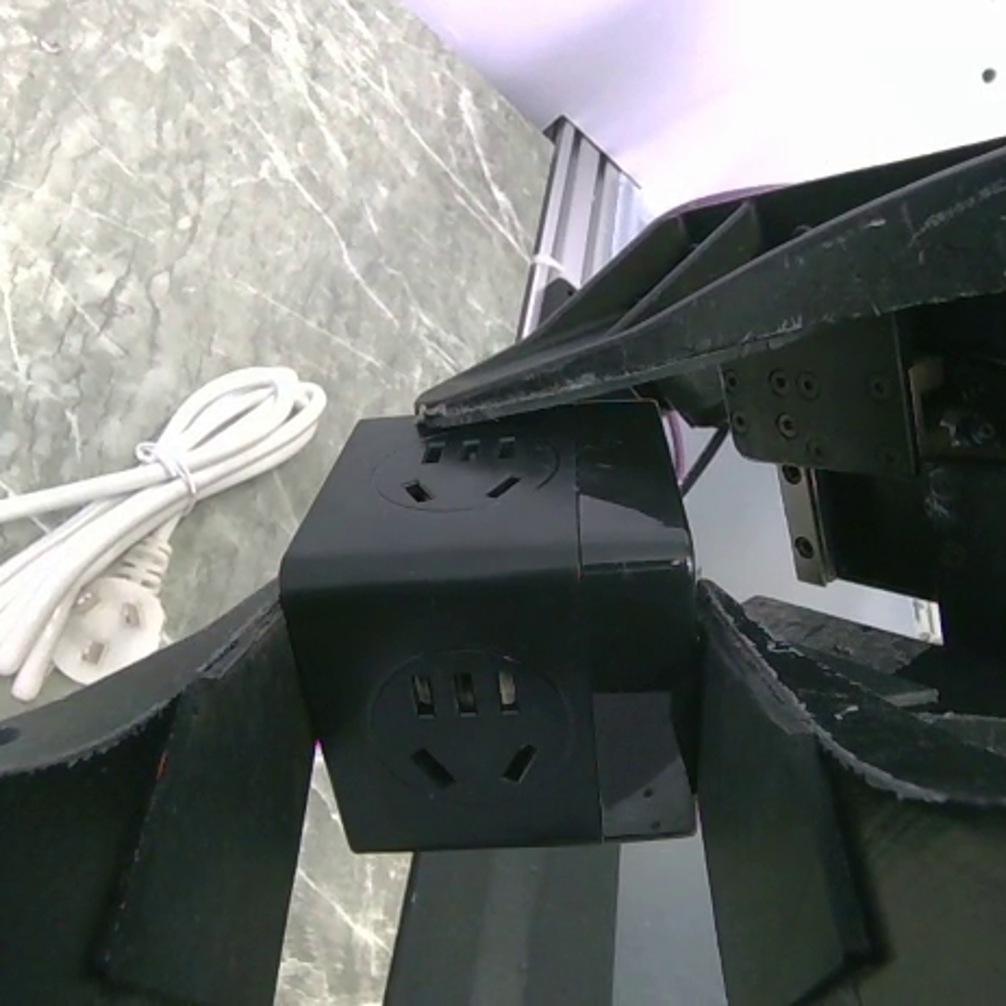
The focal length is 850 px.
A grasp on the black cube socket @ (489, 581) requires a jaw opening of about 57 mm.
